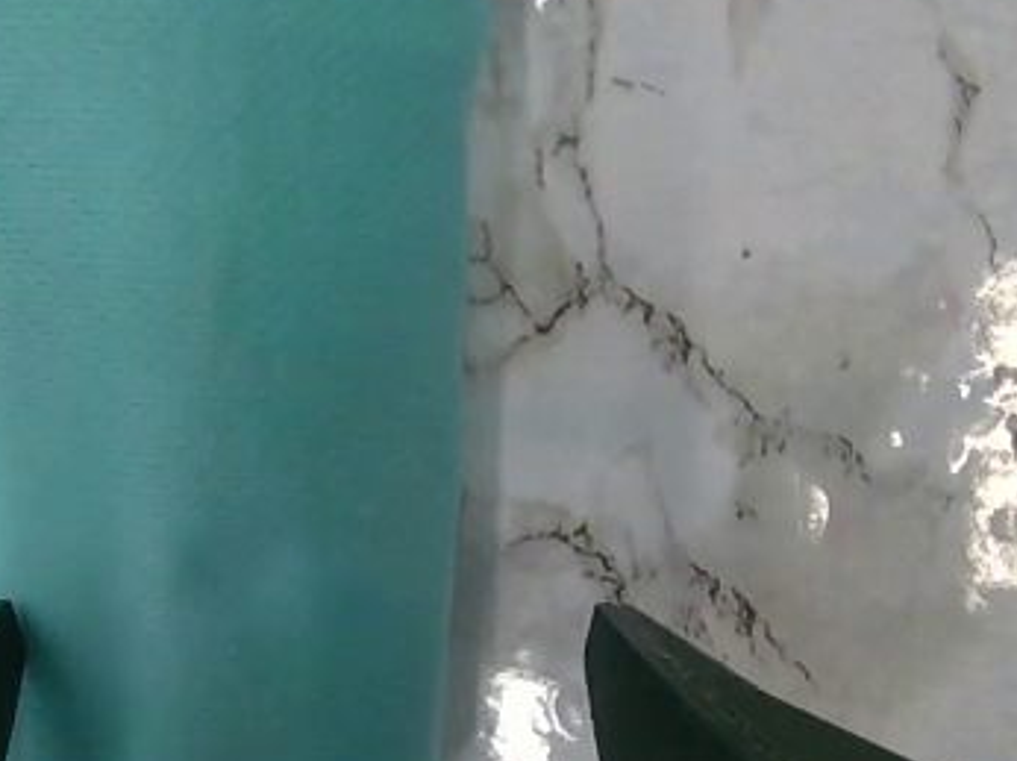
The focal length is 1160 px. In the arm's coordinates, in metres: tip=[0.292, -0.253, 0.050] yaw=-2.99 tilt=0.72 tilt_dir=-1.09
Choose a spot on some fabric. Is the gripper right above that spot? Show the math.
Fabric: at (116, 221)
Spot straight below the gripper: (293, 631)
Gap right in the picture ≈ -0.014 m
Gap up in the picture ≈ 0.052 m
Picture right, in the arm's axes = (cos(yaw), sin(yaw)) = (cos(-2.99), sin(-2.99)) = (-0.989, -0.151)
Picture up, in the arm's axes = (-sin(yaw), cos(yaw)) = (0.151, -0.989)
Move = gap right × picture right + gap up × picture up = -0.014 × (-0.989, -0.151) + 0.052 × (0.151, -0.989) = (0.022, -0.049) m
Target = tip + move = (0.292, -0.253) + (0.022, -0.049) = (0.314, -0.302) m
Distance to move = √(0.022² + (-0.049)²) = 0.054 m
Lined up (within 0.02 m)? 0.054 ≥ 0.02, so no
